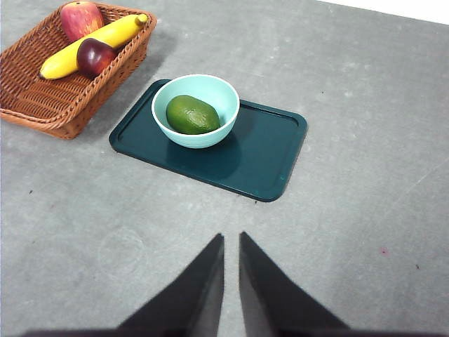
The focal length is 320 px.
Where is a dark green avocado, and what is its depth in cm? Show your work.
Position in the image: (191, 116)
Edge pixels: (166, 114), (217, 114)
Apparent size = 217 - 166 = 51 px
Physical size: about 7.3 cm
Depth = focal length * physical size / apparent size = 320 * 7.3 / 51 = 45.8 cm
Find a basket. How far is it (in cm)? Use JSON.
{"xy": [42, 98], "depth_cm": 52.1}
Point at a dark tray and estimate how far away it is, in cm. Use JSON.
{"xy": [266, 165], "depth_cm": 44.0}
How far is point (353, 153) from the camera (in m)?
0.45
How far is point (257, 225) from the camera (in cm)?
39.2
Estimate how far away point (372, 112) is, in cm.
49.8
